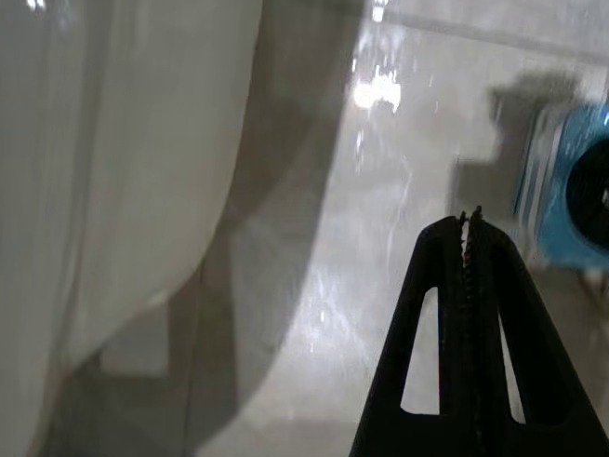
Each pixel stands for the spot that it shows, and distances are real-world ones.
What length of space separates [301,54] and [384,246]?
7.34 inches

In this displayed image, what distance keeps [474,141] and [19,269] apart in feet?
1.349

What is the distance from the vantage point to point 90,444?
661 millimetres

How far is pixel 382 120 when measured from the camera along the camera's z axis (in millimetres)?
539

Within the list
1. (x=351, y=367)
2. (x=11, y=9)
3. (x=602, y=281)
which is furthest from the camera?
(x=351, y=367)

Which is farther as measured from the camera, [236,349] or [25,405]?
[236,349]

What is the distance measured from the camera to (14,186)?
0.197 m

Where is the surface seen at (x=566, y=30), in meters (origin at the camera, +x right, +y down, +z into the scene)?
(0.224, -0.171, 0.493)

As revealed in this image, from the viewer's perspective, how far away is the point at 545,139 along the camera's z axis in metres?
0.391

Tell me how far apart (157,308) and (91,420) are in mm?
151

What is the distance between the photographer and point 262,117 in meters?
0.560

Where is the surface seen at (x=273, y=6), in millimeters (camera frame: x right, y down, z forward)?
(-25, -191, 539)

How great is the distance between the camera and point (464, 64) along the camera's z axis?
20.32 inches

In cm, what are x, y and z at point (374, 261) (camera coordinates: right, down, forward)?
(6.6, 3.1, 56.6)

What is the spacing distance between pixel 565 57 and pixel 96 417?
0.584 metres

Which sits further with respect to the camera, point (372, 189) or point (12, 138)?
point (372, 189)

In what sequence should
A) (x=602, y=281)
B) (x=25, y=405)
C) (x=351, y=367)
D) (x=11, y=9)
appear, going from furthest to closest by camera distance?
(x=351, y=367) → (x=602, y=281) → (x=25, y=405) → (x=11, y=9)

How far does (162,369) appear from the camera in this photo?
0.629 metres

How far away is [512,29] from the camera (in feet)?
1.649

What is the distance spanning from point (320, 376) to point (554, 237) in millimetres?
312

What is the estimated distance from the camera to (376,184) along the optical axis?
0.551m

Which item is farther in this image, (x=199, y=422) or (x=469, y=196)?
(x=199, y=422)

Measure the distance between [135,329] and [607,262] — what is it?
0.456 meters
